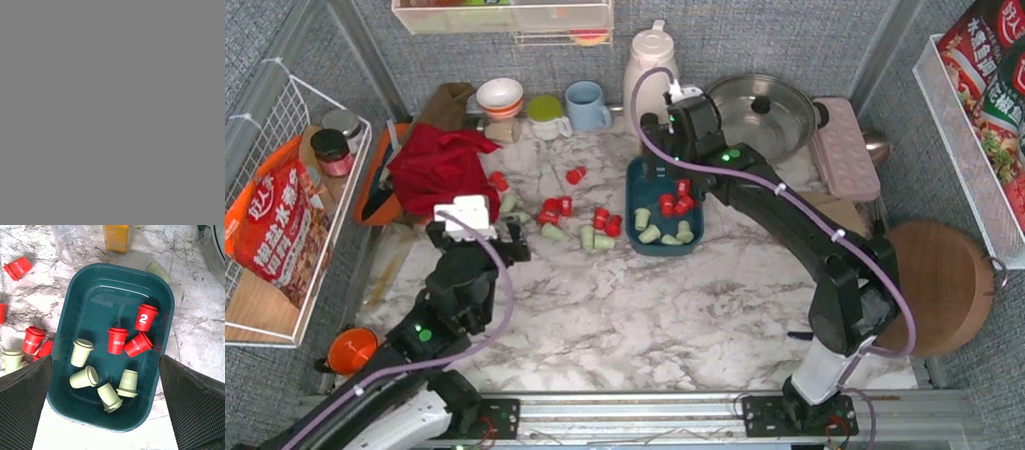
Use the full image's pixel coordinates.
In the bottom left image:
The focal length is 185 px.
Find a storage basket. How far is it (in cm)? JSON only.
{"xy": [107, 291], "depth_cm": 34.0}
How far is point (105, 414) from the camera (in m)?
0.308
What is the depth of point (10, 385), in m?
0.086
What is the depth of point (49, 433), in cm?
34.2
